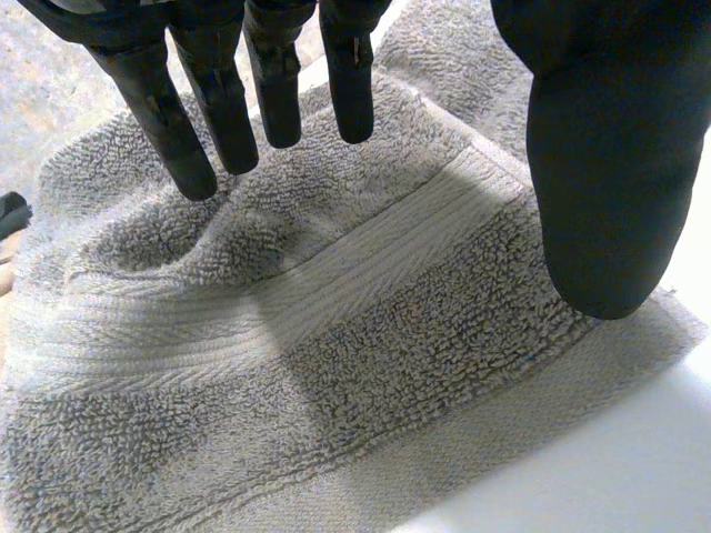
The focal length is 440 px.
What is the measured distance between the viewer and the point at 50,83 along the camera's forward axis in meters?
0.569

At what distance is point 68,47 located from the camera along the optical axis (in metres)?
0.561

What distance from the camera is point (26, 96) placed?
0.564 meters
